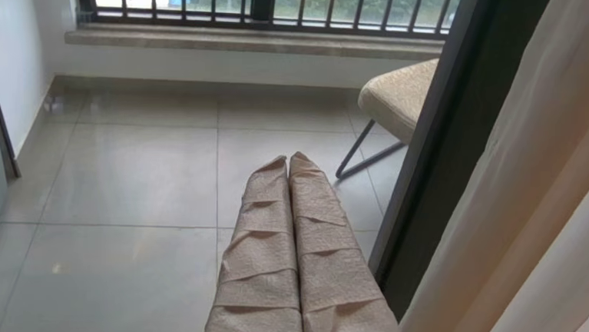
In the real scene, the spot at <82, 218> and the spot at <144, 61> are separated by 0.76 metres, point to point.
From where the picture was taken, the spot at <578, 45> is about 0.32 metres away.
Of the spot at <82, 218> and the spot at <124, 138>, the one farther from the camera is the spot at <124, 138>.
